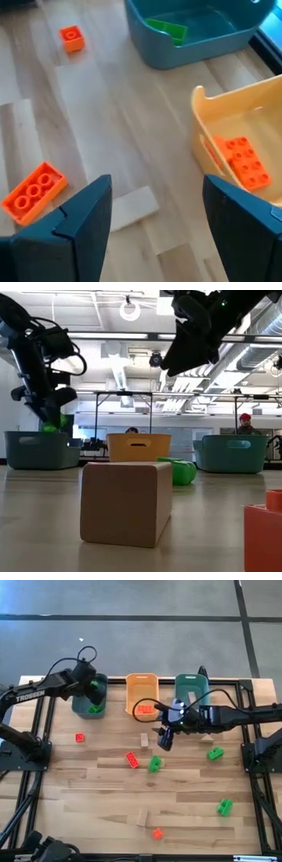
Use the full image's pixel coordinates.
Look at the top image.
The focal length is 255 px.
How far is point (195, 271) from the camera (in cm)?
25.8
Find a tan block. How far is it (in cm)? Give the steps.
Pixel: (131, 207)
Edges: (125, 195), (136, 221)
Size in the image = √((136 − 125)² + (221 − 195)²) = 28 px
True size ≈ 3.0 cm
Depth = focal length × true size / size in the image = 255 × 3.0 / 28 = 27.3 cm
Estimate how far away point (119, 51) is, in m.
0.41
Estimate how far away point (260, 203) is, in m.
0.08
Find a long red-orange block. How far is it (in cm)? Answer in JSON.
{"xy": [32, 192], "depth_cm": 27.5}
